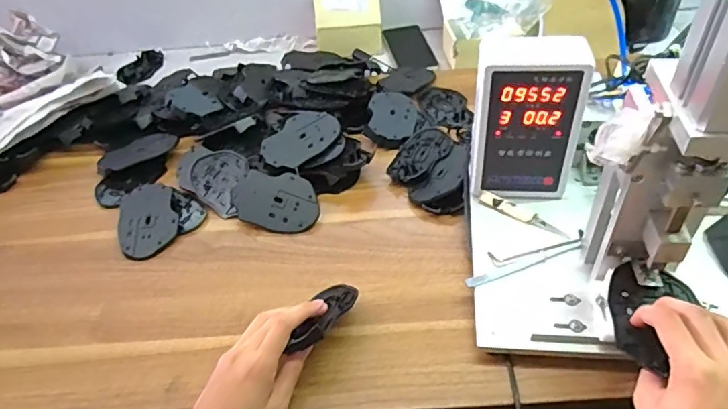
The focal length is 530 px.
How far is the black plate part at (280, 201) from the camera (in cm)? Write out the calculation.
Edge pixels: (231, 201), (318, 201)
Real span parallel to the image plane ≈ 11.0 cm
Span in pixels = 318 - 231 = 87 px
Depth = focal length × real span / span in pixels = 530 × 11.0 / 87 = 67.0 cm
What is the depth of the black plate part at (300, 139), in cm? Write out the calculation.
Edge pixels: (265, 162), (335, 117)
Real span parallel to the image plane ≈ 11.2 cm
Span in pixels = √((335 - 265)² + (162 - 117)²) = 83 px
Depth = focal length × real span / span in pixels = 530 × 11.2 / 83 = 71.5 cm
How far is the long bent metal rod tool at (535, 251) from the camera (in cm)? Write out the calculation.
Edge pixels: (490, 259), (583, 236)
Real span parallel to the image plane ≈ 10.4 cm
Span in pixels = √((583 - 490)² + (259 - 236)²) = 96 px
Depth = focal length × real span / span in pixels = 530 × 10.4 / 96 = 57.4 cm
